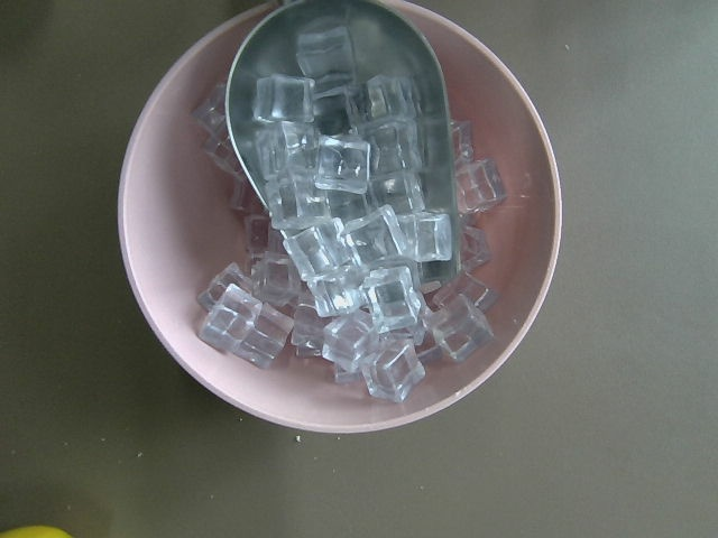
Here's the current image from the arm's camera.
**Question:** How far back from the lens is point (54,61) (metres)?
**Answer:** ~0.325 m

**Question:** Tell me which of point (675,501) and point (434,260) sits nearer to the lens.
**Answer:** point (434,260)

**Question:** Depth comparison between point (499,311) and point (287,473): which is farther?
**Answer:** point (287,473)

